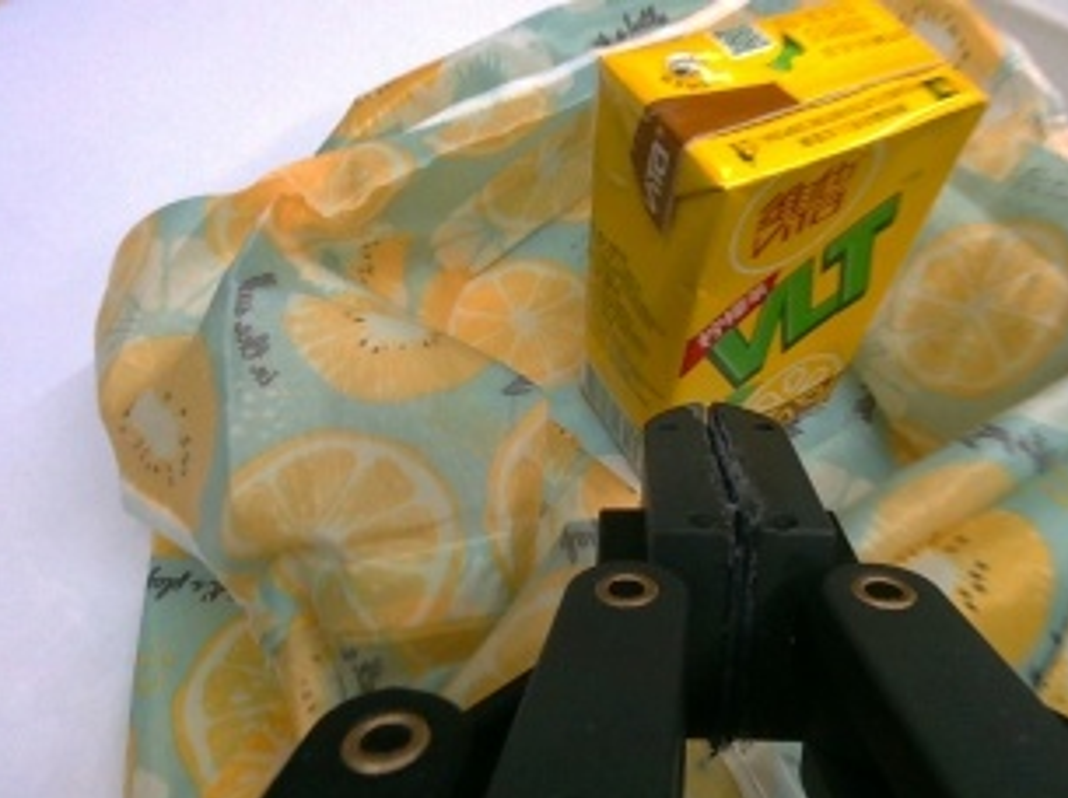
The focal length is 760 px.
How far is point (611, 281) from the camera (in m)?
0.173
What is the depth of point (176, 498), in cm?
16.2
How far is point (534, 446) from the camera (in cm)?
15.7
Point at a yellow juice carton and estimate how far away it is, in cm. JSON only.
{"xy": [782, 124], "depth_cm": 13.7}
